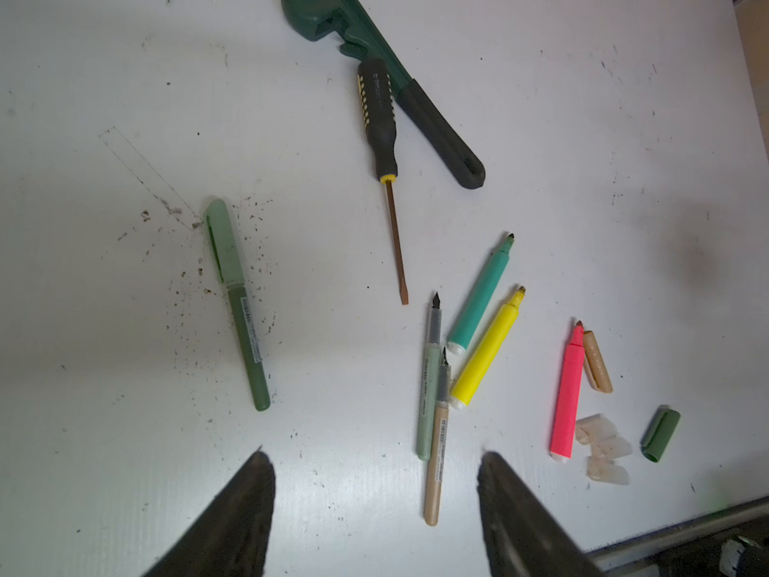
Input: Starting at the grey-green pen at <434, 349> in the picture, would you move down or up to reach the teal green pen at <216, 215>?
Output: Up
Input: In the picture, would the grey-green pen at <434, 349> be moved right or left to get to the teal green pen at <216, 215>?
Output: Left
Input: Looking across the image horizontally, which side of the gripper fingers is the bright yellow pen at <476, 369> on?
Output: Right
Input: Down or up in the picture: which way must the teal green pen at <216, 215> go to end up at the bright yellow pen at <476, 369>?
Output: Down
